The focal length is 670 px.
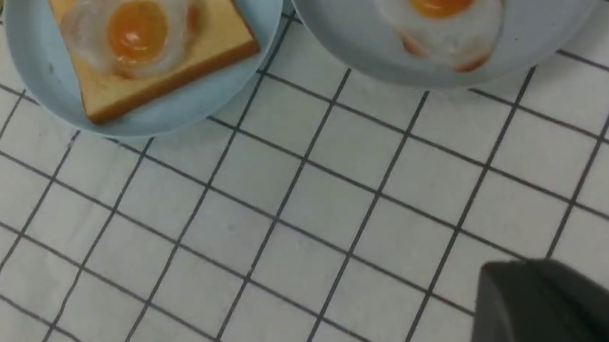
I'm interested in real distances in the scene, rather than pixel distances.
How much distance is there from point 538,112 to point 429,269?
0.109m

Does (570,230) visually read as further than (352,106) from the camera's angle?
No

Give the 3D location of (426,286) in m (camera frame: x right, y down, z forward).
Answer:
(0.068, 0.065, 0.385)

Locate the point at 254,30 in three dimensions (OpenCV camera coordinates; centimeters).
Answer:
(-3.2, -8.9, 42.2)

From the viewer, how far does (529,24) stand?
1.307 ft

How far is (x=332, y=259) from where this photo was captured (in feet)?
1.297

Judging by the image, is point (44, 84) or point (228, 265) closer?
point (228, 265)

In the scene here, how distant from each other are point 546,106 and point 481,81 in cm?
4.1

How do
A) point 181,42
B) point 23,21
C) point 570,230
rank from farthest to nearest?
point 23,21 > point 181,42 > point 570,230

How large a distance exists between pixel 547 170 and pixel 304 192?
136 millimetres

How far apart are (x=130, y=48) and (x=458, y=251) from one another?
23.0 centimetres

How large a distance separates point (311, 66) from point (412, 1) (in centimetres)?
7.1

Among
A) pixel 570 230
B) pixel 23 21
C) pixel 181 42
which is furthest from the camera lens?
pixel 23 21

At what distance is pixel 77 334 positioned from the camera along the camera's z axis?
0.407 metres

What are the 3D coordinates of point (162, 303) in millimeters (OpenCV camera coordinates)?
(-86, 80, 404)

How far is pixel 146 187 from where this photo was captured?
42.0 cm

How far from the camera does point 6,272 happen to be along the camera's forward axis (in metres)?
0.421

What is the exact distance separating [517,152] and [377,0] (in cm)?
12.2

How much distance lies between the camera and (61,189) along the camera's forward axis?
427 millimetres

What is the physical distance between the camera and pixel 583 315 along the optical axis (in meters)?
0.095

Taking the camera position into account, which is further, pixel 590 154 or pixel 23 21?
pixel 23 21

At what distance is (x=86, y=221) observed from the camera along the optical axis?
1.381ft

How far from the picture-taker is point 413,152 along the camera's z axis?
1.312 feet
